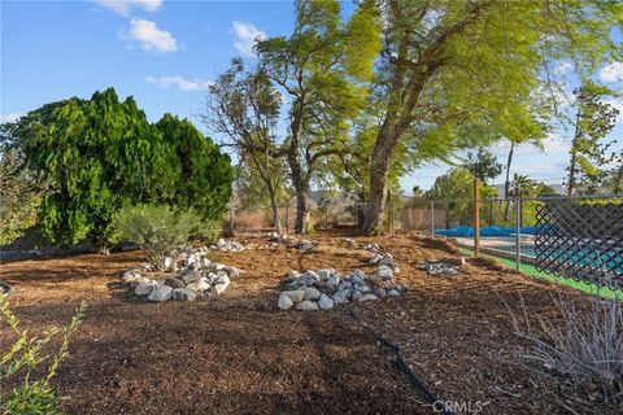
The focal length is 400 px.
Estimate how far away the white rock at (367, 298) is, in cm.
402.5
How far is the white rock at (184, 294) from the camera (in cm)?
411.3
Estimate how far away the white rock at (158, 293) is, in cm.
410.7
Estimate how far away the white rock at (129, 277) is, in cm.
491.4
